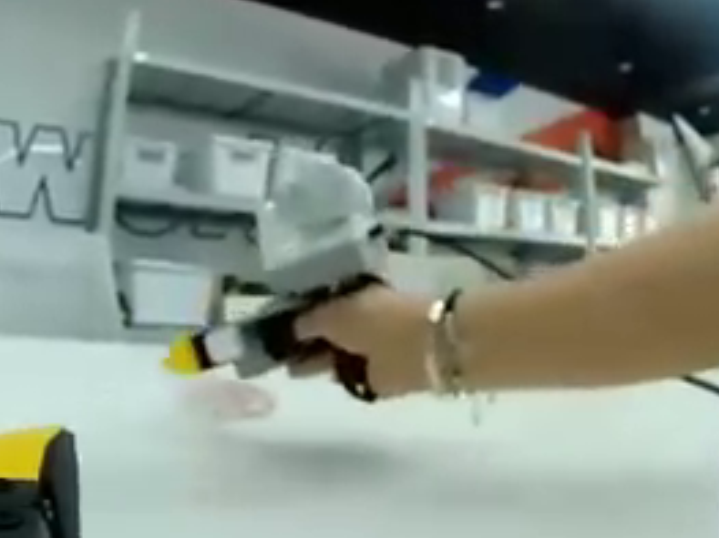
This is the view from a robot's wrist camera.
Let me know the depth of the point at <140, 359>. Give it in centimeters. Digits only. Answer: 90.9
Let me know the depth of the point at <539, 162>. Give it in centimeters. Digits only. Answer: 364.2
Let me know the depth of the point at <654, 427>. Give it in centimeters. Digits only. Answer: 40.4
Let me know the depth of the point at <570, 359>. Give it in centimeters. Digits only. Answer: 29.5
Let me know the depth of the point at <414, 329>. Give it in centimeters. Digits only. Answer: 33.2
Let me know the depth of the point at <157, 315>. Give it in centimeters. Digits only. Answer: 247.1
